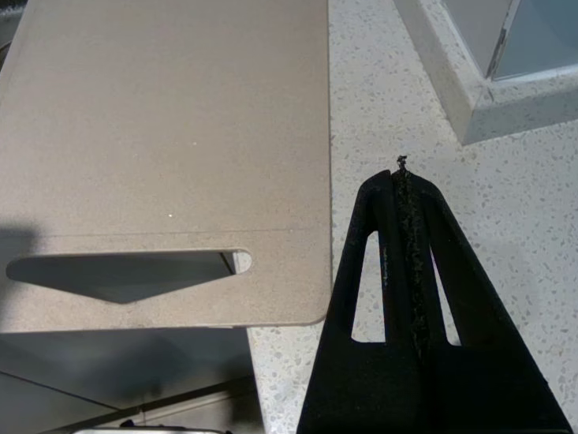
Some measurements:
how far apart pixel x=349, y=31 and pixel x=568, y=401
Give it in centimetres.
31.0

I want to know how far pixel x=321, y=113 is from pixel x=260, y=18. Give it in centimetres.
11.3

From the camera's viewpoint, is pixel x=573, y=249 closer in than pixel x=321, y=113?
Yes

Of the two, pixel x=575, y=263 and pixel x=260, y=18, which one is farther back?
pixel x=260, y=18

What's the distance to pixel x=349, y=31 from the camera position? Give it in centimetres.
41.0

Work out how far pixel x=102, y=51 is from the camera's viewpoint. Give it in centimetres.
42.2

